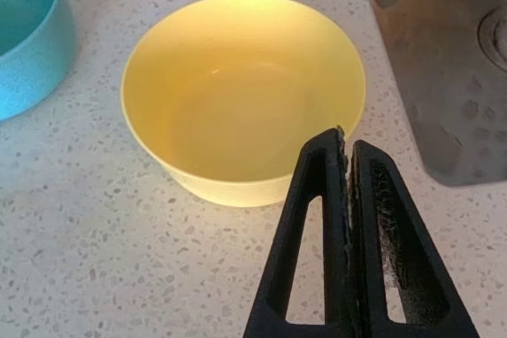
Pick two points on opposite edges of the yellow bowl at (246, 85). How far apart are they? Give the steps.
Physical span ~ 12.0 cm
Endpoints: (162, 167), (321, 13)
Apparent span = sqrt((321 - 162)**2 + (167 - 13)**2) = 221 px
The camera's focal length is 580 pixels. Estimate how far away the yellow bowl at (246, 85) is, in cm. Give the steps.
Distance = focal length * physical span / apparent span = 580 * 12.0 / 221 = 31.5 cm
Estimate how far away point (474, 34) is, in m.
0.632
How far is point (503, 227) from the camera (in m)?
0.296
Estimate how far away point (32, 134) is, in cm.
32.2
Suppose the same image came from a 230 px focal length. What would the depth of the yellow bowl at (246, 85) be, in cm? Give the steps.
Distance = focal length * physical span / apparent span = 230 * 12.0 / 221 = 12.5 cm
